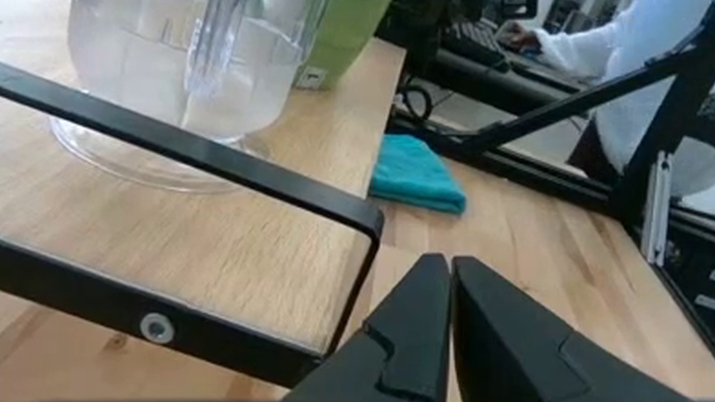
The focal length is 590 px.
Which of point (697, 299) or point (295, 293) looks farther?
point (697, 299)

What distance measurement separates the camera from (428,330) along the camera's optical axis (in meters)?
0.074

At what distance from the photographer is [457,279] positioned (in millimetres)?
97

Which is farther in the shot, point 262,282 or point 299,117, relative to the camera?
point 299,117

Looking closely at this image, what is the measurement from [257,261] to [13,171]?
6.8cm

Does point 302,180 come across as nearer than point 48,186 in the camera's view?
Yes

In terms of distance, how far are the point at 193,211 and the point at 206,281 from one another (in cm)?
2.8

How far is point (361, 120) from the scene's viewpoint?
290 millimetres

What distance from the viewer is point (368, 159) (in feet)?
0.819

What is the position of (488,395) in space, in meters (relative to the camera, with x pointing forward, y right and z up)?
(0.079, 0.018, -0.026)

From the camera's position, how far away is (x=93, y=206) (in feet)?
0.530

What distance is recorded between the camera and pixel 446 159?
82.3cm

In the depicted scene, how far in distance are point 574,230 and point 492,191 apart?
0.117m

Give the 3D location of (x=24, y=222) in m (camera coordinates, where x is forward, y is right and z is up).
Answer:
(0.148, -0.080, -0.005)

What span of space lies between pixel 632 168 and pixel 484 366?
0.834 metres

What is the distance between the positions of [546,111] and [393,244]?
375 millimetres

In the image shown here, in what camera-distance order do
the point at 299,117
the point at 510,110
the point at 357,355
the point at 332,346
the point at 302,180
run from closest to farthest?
the point at 357,355 < the point at 302,180 < the point at 332,346 < the point at 299,117 < the point at 510,110

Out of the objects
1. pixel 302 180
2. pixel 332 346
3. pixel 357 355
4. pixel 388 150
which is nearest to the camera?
pixel 357 355

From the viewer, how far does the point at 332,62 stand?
11.63 inches

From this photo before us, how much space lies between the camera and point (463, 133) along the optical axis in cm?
84.7

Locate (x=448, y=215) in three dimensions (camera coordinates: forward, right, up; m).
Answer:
(0.652, 0.102, -0.016)

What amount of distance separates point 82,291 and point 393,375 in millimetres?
103

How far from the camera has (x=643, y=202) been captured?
2.723ft
